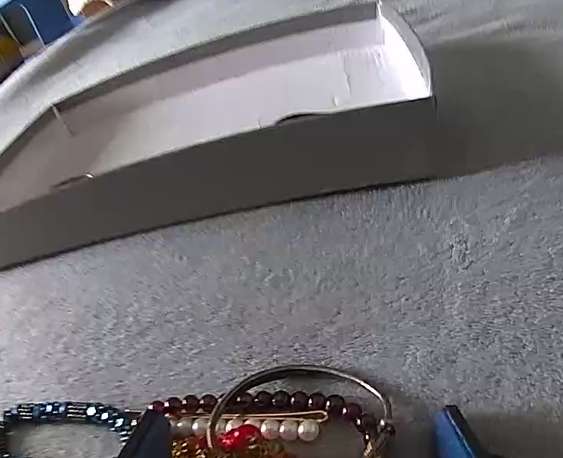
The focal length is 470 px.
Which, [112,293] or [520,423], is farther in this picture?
[112,293]

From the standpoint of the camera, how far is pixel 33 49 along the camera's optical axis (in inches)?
70.45

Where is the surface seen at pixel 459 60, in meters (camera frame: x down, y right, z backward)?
(-0.117, 0.117, -0.286)

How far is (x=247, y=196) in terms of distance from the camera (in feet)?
0.659

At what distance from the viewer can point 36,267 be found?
0.230m

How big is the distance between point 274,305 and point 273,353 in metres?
0.020

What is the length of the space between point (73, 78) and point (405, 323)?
2.026 feet

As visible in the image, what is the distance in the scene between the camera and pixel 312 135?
0.179 meters

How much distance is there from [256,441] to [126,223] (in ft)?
0.447

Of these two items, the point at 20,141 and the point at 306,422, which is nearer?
the point at 306,422

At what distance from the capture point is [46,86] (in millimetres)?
616

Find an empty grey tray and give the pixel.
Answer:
(227, 160)

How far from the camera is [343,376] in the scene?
12.8 cm

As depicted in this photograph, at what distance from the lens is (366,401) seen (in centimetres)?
12.1

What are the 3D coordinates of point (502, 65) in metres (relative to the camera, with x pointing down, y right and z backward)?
(-0.110, 0.139, -0.266)

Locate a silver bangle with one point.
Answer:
(288, 457)

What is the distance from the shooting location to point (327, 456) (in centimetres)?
11.1

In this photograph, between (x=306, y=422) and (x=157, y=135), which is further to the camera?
(x=157, y=135)

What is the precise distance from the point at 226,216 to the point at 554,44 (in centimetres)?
26.7
